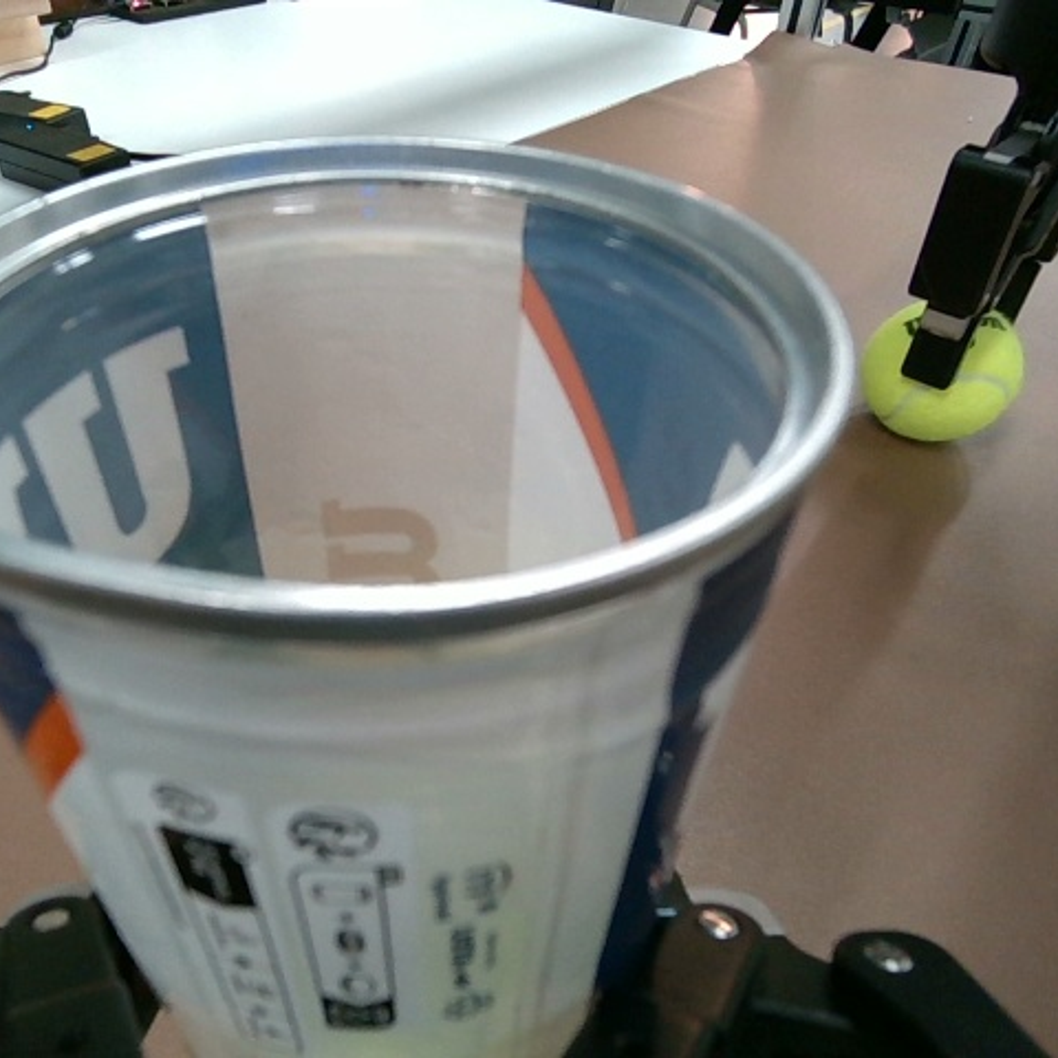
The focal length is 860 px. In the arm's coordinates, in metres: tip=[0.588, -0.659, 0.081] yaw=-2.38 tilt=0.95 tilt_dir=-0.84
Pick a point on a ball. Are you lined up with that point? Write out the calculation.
Ball: at (955, 415)
Spot straight below the gripper: (411, 1023)
Offset right in the picture ≈ 0.248 m
Offset up in the picture ≈ 0.251 m
Picture right, in the arm's axes = (cos(yaw), sin(yaw)) = (cos(-2.38), sin(-2.38)) = (-0.724, -0.690)
Picture up, in the arm's axes = (-sin(yaw), cos(yaw)) = (0.690, -0.724)
Move = offset right × picture right + offset up × picture up = 0.248 × (-0.724, -0.690) + 0.251 × (0.690, -0.724) = (-0.006, -0.353) m
Goal = tip + move = (0.588, -0.659) + (-0.006, -0.353) = (0.582, -1.012) m
Length of the move = √((-0.006)² + (-0.353)²) = 0.353 m
Lined up (within 0.02 m)? 0.353 ≥ 0.02, so no
